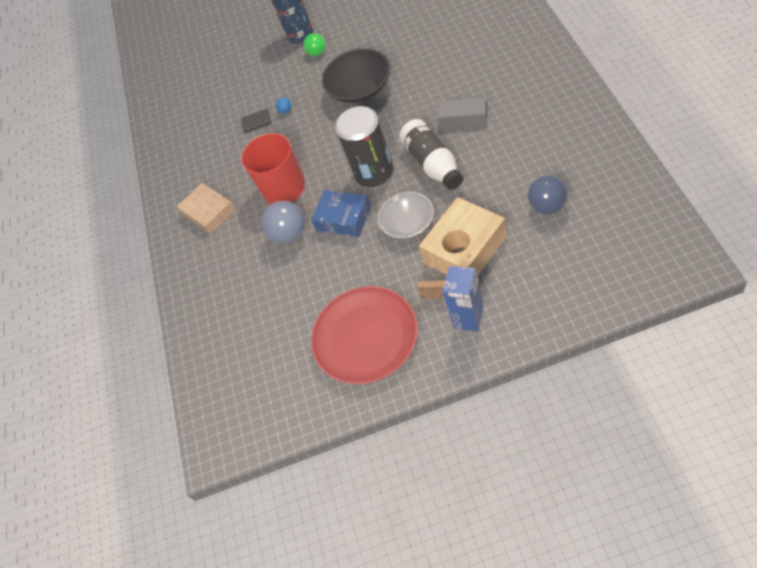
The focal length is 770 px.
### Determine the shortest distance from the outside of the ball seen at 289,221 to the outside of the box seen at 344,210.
10 millimetres.

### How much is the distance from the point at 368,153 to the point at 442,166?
115 millimetres.

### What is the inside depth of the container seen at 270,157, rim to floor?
83 millimetres.

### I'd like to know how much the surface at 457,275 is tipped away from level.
0 degrees.

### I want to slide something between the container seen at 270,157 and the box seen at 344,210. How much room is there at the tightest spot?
52 millimetres.

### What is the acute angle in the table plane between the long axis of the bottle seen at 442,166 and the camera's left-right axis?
61 degrees.

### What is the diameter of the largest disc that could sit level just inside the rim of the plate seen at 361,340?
147 millimetres.

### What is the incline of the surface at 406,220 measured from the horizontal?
0 degrees.

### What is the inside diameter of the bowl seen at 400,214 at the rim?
80 millimetres.

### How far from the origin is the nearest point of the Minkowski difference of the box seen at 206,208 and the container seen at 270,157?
49 millimetres.

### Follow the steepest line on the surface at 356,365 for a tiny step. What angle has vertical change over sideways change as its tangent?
0 degrees.

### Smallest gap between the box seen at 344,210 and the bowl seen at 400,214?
26 millimetres.

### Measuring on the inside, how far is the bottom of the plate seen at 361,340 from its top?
15 millimetres.

